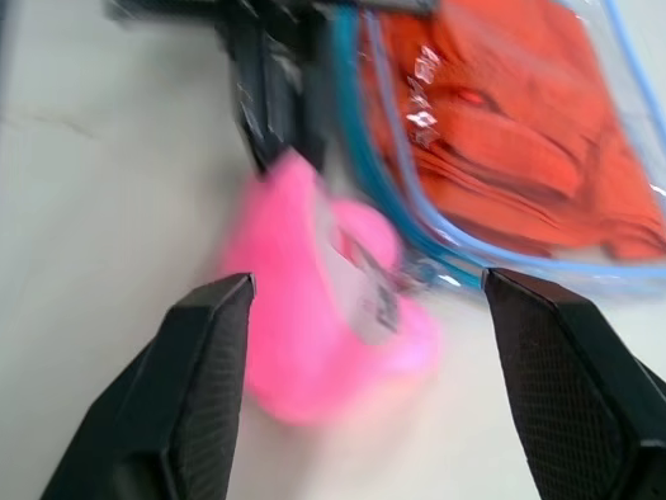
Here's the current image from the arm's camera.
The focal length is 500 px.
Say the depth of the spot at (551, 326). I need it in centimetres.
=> Somewhere near 7.3 cm.
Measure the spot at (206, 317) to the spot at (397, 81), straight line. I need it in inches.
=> Looks like 7.8 in.
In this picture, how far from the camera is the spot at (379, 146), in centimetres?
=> The camera is 22.4 cm from the spot at (379, 146).
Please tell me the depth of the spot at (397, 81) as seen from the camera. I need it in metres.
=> Close to 0.243 m.
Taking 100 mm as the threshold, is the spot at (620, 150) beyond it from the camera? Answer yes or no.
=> Yes
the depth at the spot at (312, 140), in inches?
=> Somewhere near 7.1 in.
